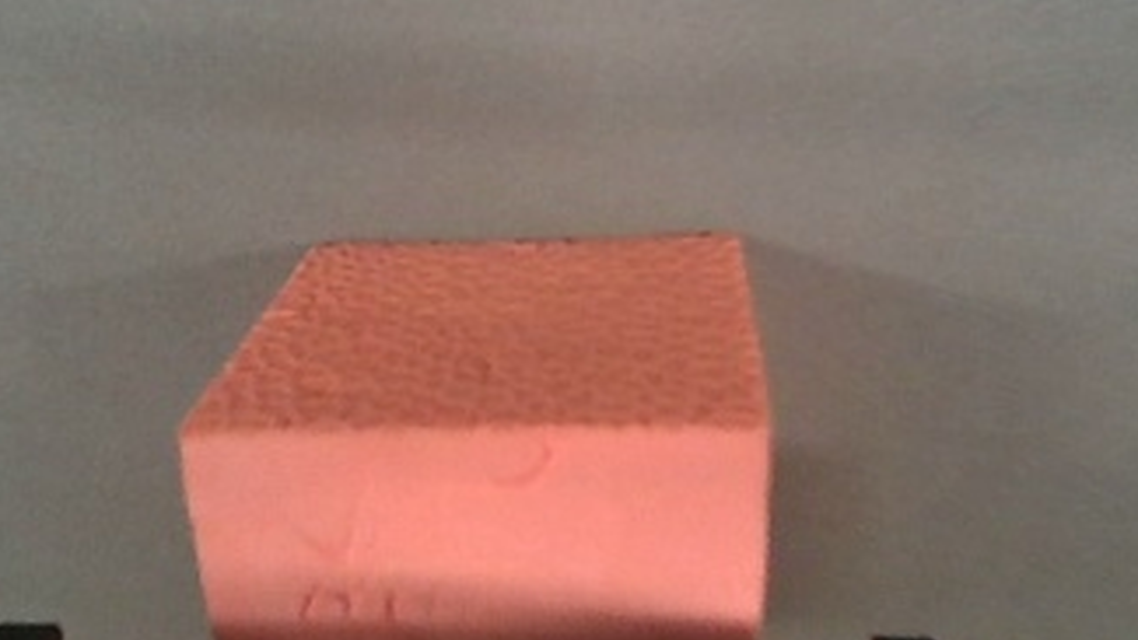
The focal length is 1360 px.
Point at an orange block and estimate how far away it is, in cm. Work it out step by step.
Pixel: (477, 463)
Edge pixels: (204, 584), (761, 584)
Size in pixels = 761 − 204 = 557 px
Actual size ≈ 5.5 cm
Depth = focal length × actual size / size in pixels = 1360 × 5.5 / 557 = 13.4 cm
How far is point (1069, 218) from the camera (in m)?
0.18
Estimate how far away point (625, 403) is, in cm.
13.4
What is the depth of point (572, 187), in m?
0.18
